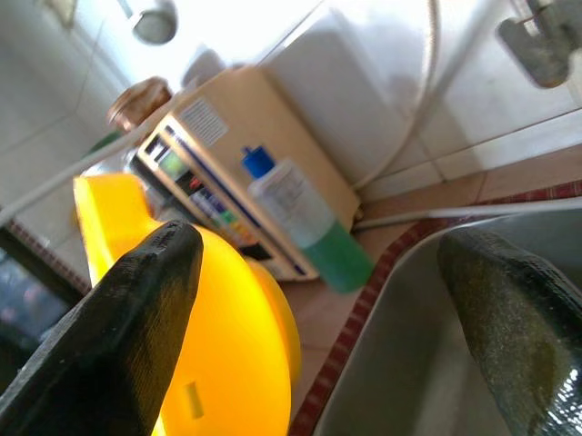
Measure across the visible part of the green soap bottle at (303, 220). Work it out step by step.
Real span ≈ 5.9 cm
Edges: (285, 235), (326, 203)
Span in the image = sqrt((326 - 285)^2 + (235 - 203)^2) = 52 px
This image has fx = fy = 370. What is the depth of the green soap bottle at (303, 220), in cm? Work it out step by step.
Depth = focal length * real span / span in the image = 370 * 5.9 / 52 = 42.0 cm
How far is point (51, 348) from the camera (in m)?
0.054
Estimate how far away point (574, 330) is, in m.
0.060
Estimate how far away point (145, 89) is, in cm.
53.5
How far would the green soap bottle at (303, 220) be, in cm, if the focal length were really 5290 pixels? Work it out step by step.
Depth = focal length * real span / span in the image = 5290 * 5.9 / 52 = 600.2 cm
